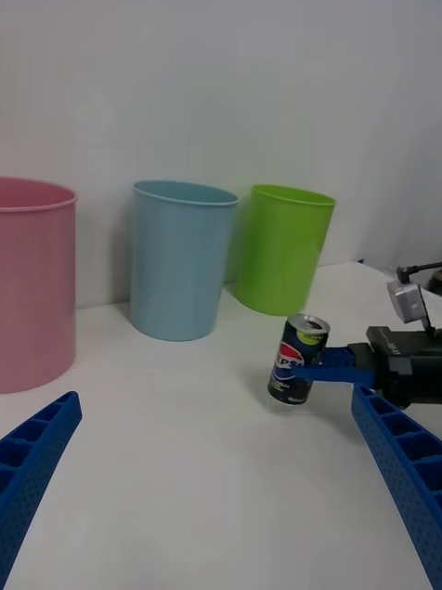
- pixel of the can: column 298, row 358
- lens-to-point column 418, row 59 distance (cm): 80.3
